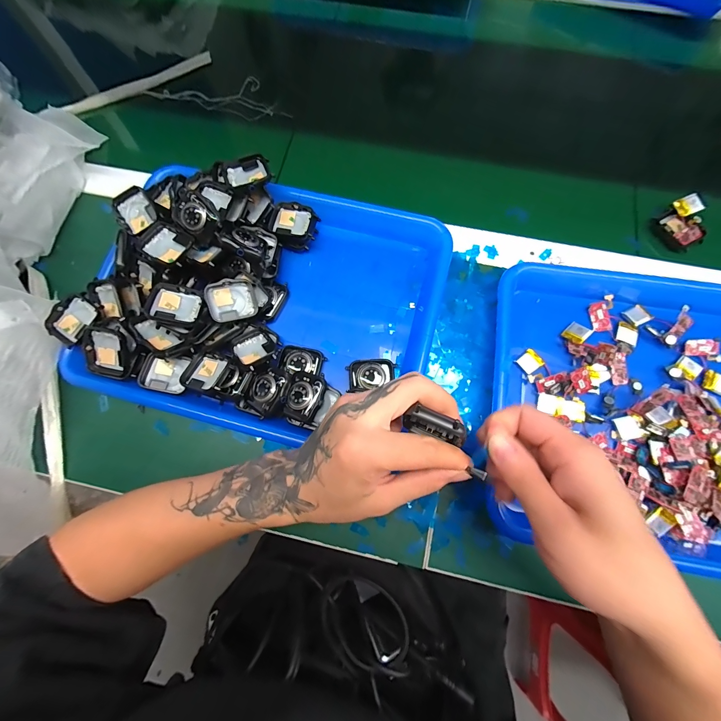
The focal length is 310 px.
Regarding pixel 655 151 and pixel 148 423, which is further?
pixel 655 151

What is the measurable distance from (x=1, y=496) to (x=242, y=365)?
0.26 m

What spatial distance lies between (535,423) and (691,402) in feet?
0.65

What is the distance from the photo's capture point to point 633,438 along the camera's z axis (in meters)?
0.28

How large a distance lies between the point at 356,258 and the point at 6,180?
340mm

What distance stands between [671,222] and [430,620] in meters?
0.53

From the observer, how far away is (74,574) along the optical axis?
225mm

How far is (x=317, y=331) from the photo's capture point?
12.49 inches

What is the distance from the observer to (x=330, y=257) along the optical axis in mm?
332

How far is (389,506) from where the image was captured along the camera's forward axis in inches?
7.74

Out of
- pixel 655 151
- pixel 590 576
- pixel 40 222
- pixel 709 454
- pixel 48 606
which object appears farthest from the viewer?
pixel 655 151

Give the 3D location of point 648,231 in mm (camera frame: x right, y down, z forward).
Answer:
(317, -142, 341)

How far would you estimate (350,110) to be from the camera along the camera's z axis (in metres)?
1.03

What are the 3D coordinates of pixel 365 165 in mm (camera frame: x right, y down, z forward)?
(8, -355, 564)

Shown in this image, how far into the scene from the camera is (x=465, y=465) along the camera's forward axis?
0.628ft

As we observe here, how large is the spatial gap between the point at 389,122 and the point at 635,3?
68.4cm

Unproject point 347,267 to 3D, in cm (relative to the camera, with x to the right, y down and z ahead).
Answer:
(-1.4, -9.9, 33.1)

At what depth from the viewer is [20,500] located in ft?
1.00

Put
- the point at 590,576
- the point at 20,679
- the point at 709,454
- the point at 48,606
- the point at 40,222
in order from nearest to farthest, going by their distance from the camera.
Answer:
the point at 590,576 < the point at 20,679 < the point at 48,606 < the point at 709,454 < the point at 40,222

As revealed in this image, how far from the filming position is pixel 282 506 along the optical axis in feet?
0.68

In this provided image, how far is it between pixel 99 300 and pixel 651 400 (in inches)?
20.11

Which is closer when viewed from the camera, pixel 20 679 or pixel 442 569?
pixel 20 679

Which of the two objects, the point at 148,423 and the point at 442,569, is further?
the point at 148,423
